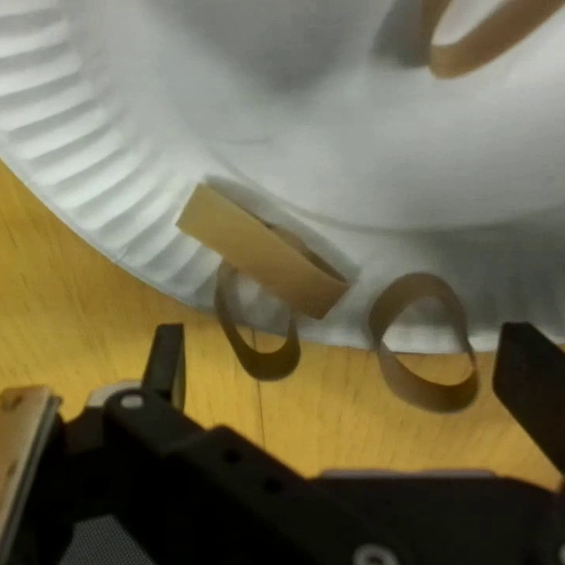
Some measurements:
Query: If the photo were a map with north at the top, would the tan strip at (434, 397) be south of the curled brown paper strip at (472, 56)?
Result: Yes
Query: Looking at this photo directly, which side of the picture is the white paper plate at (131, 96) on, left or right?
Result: Left
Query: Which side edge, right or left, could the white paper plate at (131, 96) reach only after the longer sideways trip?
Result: Right
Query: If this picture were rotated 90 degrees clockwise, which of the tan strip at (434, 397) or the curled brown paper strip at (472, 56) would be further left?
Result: The tan strip
